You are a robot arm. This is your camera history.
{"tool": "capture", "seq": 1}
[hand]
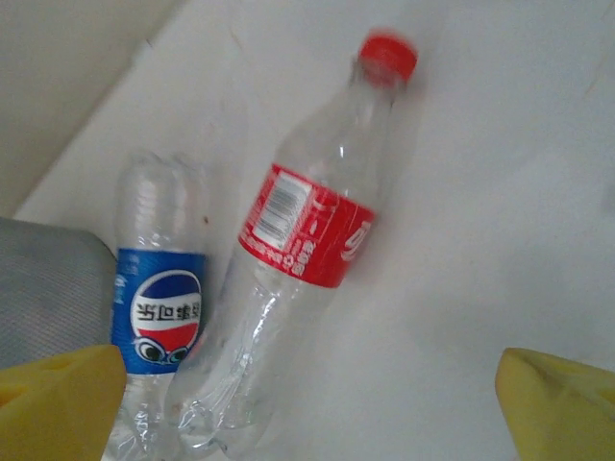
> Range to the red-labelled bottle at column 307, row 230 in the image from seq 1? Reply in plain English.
From where the picture was taken, the red-labelled bottle at column 307, row 230 in the image from seq 1 is about 176 mm away.
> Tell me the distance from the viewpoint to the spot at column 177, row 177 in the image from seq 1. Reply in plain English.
The depth at the spot at column 177, row 177 in the image from seq 1 is 253 mm.
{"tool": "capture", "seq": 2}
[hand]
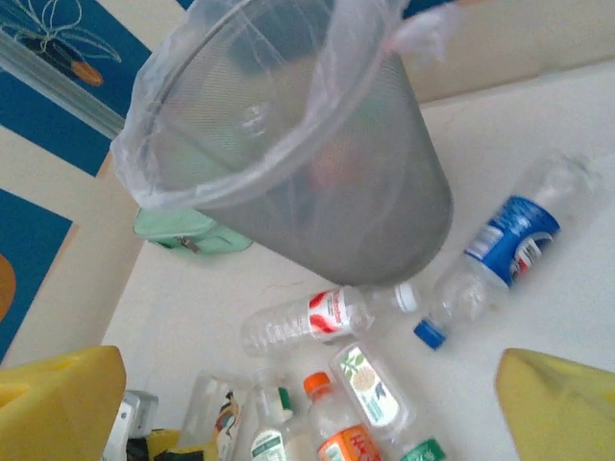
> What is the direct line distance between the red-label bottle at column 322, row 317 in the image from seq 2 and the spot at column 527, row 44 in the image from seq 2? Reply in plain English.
Between the red-label bottle at column 322, row 317 in the image from seq 2 and the spot at column 527, row 44 in the image from seq 2, the distance is 418 mm.
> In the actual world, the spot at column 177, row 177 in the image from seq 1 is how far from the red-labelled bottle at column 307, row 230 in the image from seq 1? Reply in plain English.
The estimated distance from the red-labelled bottle at column 307, row 230 in the image from seq 1 to the spot at column 177, row 177 in the image from seq 1 is 122 mm.
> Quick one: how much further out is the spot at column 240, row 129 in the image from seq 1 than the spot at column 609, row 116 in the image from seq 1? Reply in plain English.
Measured from the camera, the spot at column 240, row 129 in the image from seq 1 sits behind the spot at column 609, row 116 in the image from seq 1 by 108 mm.
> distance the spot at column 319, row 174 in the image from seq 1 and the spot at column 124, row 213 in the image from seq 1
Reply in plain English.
Straight-line distance, the spot at column 319, row 174 in the image from seq 1 to the spot at column 124, row 213 in the image from seq 1: 138 mm.
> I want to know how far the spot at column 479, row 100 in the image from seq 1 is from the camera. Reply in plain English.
From the lens, the spot at column 479, row 100 in the image from seq 1 is about 195 mm away.
